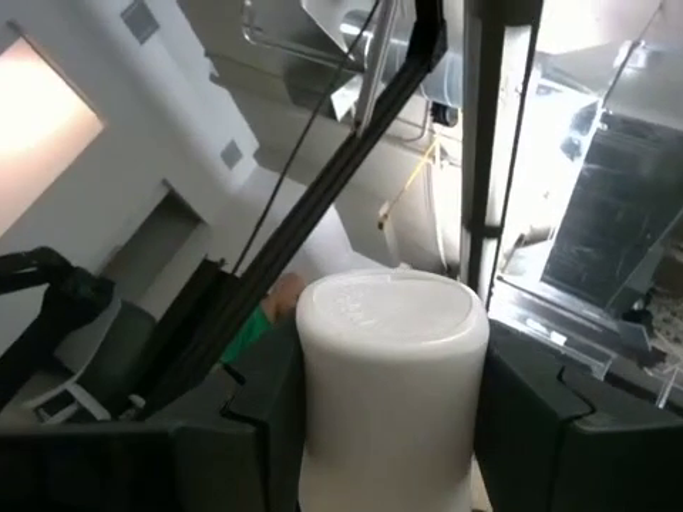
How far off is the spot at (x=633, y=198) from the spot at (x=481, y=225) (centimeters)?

Around 63.1 cm.

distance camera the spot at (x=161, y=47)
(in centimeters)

Close to 370.5 cm.

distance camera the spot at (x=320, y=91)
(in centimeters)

Its depth is about 265.7 cm.

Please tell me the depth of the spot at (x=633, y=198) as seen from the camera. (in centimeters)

190.1 cm.

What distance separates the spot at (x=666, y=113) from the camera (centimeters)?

I'd estimate 151.1 cm.

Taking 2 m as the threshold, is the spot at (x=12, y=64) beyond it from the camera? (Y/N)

Y

